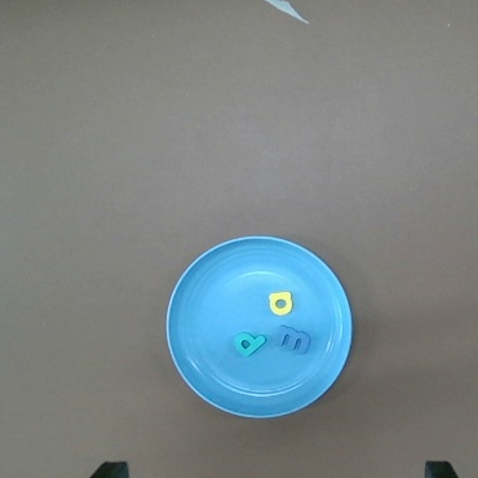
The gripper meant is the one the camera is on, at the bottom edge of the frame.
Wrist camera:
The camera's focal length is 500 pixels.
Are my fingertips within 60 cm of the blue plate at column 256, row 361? yes
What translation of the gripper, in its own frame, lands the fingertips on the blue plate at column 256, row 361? left by 5.0 cm, then down by 5.8 cm, then forward by 38.8 cm
